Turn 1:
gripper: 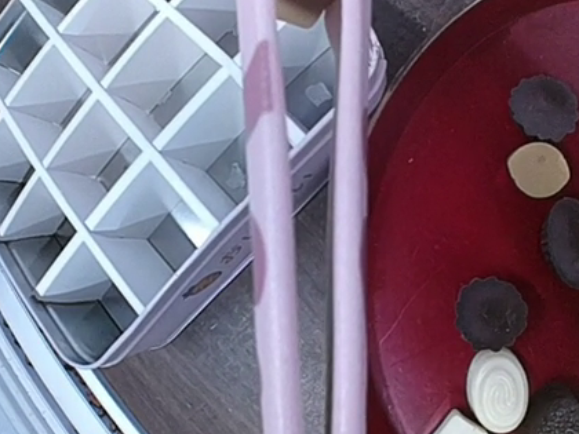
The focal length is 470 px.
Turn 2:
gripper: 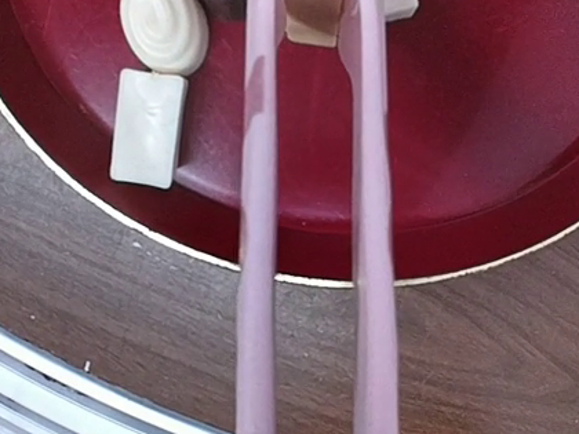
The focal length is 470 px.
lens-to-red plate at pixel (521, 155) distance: 161 mm.
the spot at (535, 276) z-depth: 180 mm.
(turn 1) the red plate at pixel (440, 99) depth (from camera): 196 mm.
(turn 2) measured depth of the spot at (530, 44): 149 mm.
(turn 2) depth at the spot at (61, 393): 200 mm.
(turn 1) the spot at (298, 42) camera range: 185 mm.
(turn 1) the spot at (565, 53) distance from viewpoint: 181 mm.
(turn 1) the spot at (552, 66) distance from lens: 183 mm.
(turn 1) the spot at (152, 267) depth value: 206 mm.
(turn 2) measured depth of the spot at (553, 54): 150 mm.
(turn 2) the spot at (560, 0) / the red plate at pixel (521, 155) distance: 63 mm.
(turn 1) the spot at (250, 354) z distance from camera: 215 mm.
